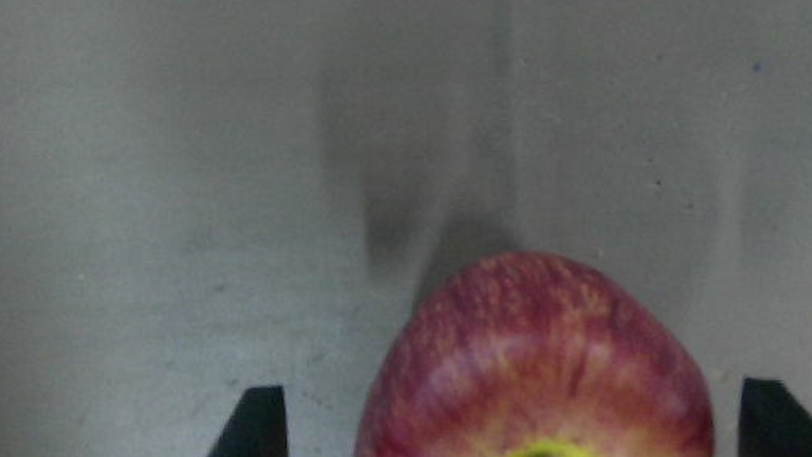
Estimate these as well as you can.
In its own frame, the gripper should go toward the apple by 0.1 cm to the right and 2.1 cm up.
